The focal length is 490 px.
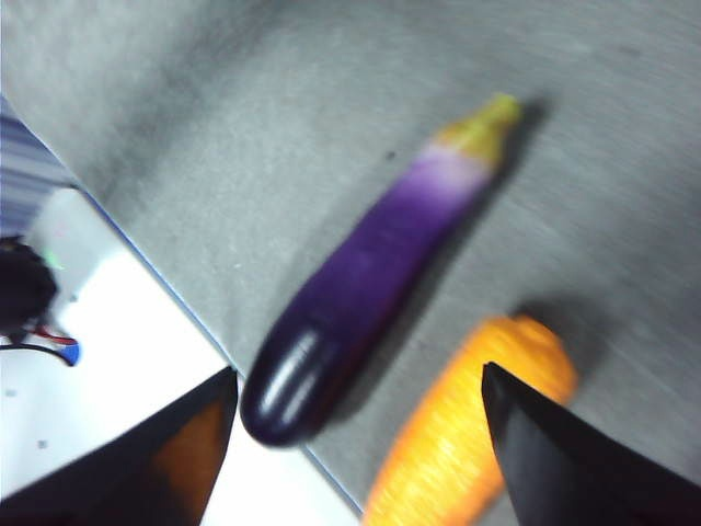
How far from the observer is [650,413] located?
20.7cm

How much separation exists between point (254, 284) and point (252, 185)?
0.200 ft

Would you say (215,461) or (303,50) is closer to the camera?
(215,461)

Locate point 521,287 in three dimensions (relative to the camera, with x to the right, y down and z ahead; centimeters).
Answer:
(7.6, 1.2, 23.2)

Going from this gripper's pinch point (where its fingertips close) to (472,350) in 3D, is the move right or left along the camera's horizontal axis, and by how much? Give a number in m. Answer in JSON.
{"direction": "right", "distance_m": 0.045}

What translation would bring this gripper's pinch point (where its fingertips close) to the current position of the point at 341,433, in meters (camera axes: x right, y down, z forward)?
(-0.011, 0.063, 0.143)

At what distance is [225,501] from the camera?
0.295 meters

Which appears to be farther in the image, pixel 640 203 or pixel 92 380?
pixel 92 380

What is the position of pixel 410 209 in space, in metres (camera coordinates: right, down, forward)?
(0.023, -0.024, 0.226)

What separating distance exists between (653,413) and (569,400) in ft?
0.107

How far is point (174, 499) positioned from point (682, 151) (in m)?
0.227

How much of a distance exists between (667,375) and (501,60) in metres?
0.163

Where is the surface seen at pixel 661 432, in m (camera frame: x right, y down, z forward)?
(0.125, 0.071, 0.205)

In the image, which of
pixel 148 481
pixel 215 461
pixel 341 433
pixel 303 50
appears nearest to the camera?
pixel 148 481

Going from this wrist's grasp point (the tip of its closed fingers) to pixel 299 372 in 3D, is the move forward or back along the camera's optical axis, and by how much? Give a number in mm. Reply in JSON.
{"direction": "forward", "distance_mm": 104}

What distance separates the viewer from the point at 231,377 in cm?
11.7

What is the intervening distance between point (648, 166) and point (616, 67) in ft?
0.157

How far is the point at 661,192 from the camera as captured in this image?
8.36 inches

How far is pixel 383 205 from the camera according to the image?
23.6cm

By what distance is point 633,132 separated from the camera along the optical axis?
218 millimetres

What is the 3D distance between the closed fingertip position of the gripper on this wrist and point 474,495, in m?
0.107

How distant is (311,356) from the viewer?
0.226 m

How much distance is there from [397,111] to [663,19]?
12.6 cm

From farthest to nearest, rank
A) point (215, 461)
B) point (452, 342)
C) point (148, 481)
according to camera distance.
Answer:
point (452, 342)
point (215, 461)
point (148, 481)

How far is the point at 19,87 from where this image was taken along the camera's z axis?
1.372 ft

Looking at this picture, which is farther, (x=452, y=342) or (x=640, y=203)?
(x=452, y=342)

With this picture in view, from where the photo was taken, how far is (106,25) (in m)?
0.377
